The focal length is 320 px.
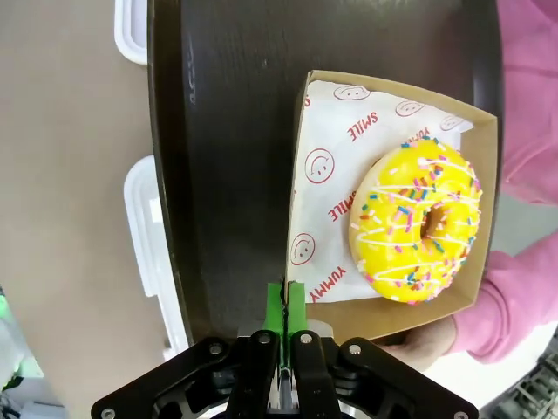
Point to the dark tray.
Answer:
[227, 157]

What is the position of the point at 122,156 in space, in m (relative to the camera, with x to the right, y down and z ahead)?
(-0.191, -0.072, 0.348)

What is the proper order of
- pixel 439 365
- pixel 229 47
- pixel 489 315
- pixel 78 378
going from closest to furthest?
pixel 229 47
pixel 489 315
pixel 78 378
pixel 439 365

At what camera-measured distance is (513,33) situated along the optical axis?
0.301 meters

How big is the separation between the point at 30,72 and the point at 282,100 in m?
0.348

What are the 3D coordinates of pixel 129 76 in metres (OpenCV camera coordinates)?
(-0.178, -0.166, 0.320)

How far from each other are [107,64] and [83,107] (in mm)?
60

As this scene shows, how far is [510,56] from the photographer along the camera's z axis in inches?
12.44

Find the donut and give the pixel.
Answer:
(418, 219)

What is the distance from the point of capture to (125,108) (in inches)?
13.05

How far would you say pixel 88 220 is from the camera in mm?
357

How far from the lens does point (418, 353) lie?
237 millimetres

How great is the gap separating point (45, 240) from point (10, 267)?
3.43 inches

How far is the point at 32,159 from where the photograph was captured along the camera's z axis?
311 millimetres

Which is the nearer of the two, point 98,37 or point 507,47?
point 98,37

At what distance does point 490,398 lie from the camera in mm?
993

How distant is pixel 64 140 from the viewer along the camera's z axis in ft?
1.043

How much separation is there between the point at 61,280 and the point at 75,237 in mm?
74

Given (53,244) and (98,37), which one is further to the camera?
(53,244)
